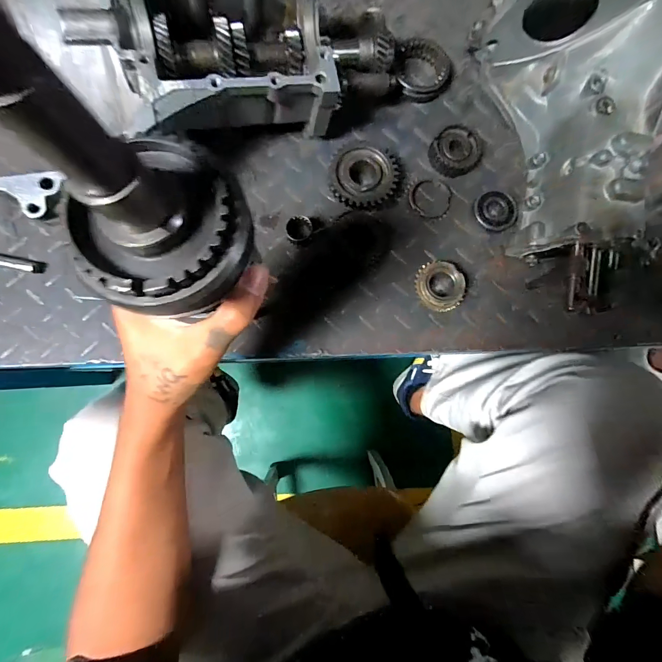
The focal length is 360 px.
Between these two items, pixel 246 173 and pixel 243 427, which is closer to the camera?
pixel 246 173

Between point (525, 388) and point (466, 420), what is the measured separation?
149 millimetres

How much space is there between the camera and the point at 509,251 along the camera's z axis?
0.418 meters

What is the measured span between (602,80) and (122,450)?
21.88 inches

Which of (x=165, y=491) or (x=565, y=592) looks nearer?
(x=165, y=491)

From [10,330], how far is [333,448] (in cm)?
82.9

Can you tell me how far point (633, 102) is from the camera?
0.366 m

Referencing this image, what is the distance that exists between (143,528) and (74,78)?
46.5 centimetres

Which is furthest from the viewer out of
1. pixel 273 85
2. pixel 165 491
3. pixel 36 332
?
pixel 36 332

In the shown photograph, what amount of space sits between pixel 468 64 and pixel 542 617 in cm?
66.2

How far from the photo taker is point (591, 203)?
360mm

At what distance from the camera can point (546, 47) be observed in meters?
0.380

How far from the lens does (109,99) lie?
0.413 meters

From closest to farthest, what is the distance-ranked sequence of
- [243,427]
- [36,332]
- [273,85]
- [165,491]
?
[165,491] < [273,85] < [36,332] < [243,427]

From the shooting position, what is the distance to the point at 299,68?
0.385 m

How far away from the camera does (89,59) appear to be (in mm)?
387

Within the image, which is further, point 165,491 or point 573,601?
point 573,601

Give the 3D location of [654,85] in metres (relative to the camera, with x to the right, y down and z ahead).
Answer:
(0.322, -0.244, 0.359)

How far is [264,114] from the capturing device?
0.373m

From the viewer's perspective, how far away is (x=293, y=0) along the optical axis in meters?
0.357

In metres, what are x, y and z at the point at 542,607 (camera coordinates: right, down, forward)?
(0.236, 0.309, 0.404)

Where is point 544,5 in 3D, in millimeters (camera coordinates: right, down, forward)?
(206, -314, 348)

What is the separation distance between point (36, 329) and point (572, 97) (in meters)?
0.621
